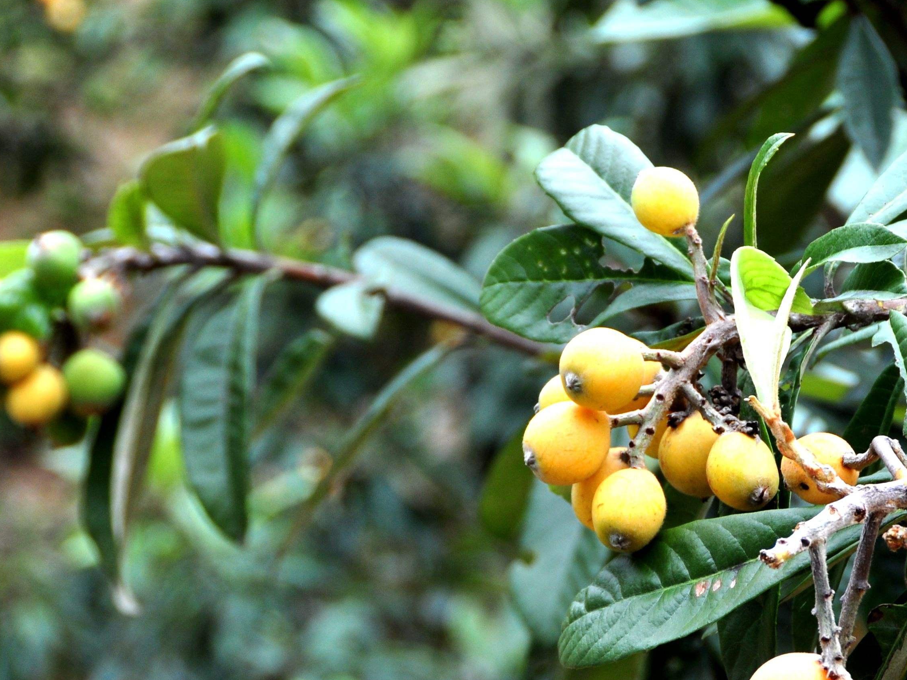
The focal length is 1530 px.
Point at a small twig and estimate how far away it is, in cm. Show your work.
Pixel: (857, 580)
Endpoints: (844, 655), (874, 513)
Apparent span = sqrt((874 - 844)^2 + (655 - 513)^2) = 145 px
Physical span ≈ 5.3 cm
Depth = focal length * physical span / apparent span = 1530 * 5.3 / 145 = 55.9 cm
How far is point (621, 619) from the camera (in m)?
0.618
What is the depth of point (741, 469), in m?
0.593
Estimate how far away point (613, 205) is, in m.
0.695
